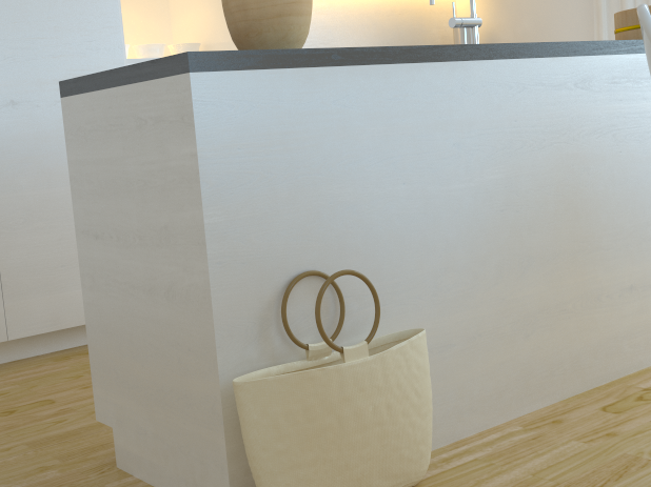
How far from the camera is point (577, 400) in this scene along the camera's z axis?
2542mm

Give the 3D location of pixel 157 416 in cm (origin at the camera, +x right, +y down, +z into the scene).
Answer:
(-37, 38, 206)

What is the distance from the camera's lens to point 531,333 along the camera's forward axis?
245 centimetres

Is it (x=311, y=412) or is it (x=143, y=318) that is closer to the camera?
(x=311, y=412)

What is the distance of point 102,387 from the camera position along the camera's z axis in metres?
2.27

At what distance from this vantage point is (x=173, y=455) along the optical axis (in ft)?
6.67

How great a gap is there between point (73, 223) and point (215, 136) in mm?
1888

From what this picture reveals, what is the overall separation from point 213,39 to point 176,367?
2.51m

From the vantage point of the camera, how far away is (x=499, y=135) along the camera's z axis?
2.34 meters

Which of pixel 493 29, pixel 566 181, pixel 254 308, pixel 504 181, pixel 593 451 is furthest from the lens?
pixel 493 29

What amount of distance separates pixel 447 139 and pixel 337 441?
78cm

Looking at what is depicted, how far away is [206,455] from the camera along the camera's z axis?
192cm

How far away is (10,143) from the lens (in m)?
3.36

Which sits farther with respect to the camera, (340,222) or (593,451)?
(593,451)

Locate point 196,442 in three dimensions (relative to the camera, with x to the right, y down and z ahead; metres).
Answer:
(-0.27, 0.42, 1.95)

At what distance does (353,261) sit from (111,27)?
199cm

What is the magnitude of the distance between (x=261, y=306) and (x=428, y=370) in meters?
0.41

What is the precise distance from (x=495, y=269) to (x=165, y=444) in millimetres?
914

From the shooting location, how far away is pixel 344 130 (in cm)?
202

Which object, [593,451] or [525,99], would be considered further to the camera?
[525,99]

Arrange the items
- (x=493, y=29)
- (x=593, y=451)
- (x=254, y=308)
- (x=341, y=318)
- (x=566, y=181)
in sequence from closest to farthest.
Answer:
(x=254, y=308)
(x=341, y=318)
(x=593, y=451)
(x=566, y=181)
(x=493, y=29)

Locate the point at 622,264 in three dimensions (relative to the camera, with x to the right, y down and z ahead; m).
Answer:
(0.84, 0.06, 2.70)

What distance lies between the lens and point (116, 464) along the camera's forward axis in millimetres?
2289
